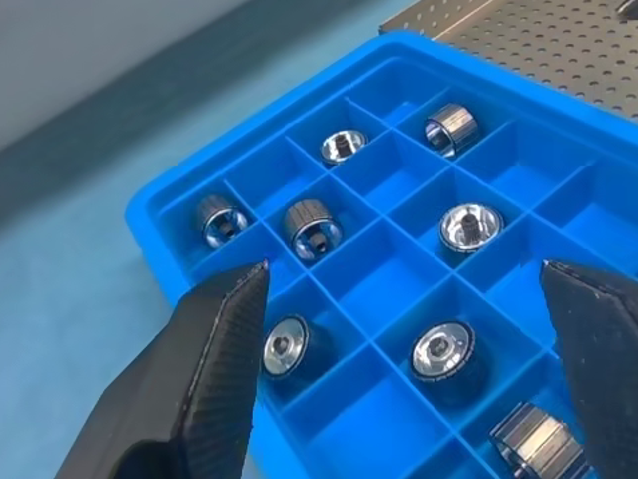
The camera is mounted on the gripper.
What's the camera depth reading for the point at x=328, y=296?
~270 mm
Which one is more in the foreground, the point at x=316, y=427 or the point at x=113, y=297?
The point at x=316, y=427
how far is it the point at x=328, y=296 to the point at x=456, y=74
~170 mm
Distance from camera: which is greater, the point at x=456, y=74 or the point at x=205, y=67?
The point at x=205, y=67
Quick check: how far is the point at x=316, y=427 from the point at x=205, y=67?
~425 mm
